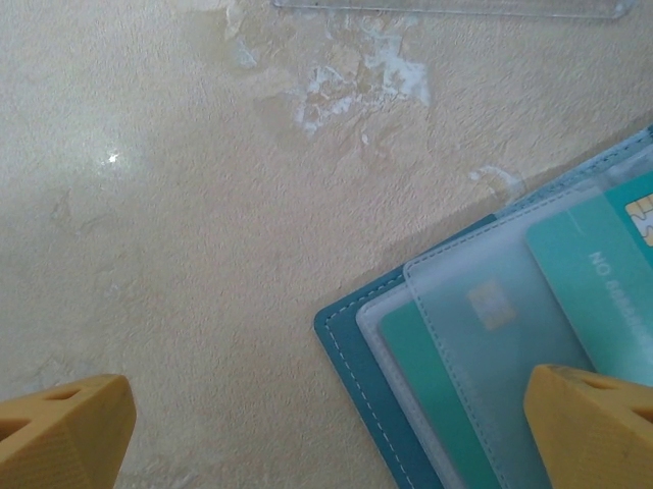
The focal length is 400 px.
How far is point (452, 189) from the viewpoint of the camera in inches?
4.47

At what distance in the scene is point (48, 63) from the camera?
0.148 m

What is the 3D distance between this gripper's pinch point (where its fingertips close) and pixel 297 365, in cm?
2.4

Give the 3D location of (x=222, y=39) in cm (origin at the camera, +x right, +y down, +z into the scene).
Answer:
(-3.4, -6.9, 13.4)

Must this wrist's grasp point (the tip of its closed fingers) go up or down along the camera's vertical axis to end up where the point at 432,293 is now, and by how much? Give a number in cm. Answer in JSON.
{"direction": "up", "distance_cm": 2.1}

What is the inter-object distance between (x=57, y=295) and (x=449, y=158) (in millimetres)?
136

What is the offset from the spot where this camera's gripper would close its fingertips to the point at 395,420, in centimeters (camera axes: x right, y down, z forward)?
(1.9, 1.3, 1.1)

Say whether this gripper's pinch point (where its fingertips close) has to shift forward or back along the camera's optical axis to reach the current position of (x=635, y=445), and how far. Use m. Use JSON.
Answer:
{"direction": "back", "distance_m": 0.033}

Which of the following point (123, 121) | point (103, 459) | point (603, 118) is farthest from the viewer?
point (123, 121)

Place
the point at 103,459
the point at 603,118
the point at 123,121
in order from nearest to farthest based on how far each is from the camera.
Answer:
the point at 103,459 < the point at 603,118 < the point at 123,121

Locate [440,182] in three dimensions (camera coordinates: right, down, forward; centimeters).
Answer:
(3.4, -1.7, 11.5)

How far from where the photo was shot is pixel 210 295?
12.4cm

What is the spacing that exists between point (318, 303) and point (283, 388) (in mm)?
27

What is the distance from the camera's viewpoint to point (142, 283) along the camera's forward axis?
0.425ft

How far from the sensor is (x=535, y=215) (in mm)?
101

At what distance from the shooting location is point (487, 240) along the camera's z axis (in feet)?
0.338

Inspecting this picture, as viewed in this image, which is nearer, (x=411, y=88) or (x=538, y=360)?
(x=538, y=360)

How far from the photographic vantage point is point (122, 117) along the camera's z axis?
0.455 ft

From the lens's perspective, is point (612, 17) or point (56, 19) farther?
point (56, 19)

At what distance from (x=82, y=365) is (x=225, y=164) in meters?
0.082

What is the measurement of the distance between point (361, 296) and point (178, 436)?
0.072 meters

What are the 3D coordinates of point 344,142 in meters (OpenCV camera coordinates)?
(0.007, -0.031, 0.122)

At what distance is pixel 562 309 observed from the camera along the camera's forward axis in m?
0.095

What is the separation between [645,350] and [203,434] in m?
0.118

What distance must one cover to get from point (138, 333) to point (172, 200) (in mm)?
45

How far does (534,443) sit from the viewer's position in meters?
0.095

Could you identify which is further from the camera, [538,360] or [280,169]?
[280,169]
